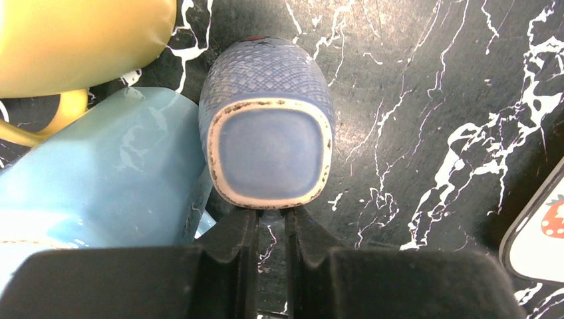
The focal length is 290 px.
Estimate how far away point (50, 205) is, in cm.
8.3
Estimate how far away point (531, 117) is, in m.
0.192
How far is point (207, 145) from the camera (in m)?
0.102
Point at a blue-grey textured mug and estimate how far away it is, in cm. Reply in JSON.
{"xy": [267, 126], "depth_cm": 9.7}
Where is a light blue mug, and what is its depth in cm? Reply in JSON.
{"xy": [108, 187], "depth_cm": 9.2}
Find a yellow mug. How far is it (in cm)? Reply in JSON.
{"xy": [75, 42], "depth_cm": 8.4}
